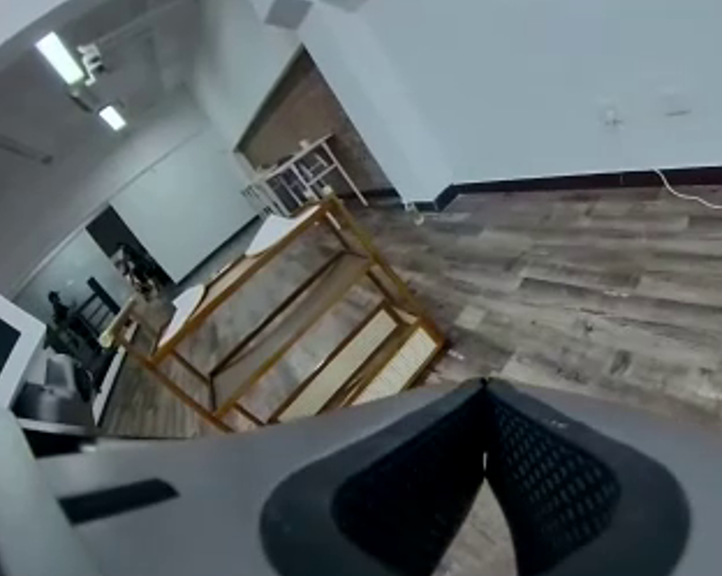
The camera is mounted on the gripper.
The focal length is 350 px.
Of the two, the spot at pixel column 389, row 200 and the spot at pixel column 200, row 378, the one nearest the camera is the spot at pixel column 200, row 378.
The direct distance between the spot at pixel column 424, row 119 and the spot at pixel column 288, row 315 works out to 1.4 m.
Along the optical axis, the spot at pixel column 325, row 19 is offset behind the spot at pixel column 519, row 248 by 0.3 m.
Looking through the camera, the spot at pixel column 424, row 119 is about 1.9 m away.
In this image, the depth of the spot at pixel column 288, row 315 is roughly 1.2 m.
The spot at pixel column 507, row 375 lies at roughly 1.0 m from the camera.
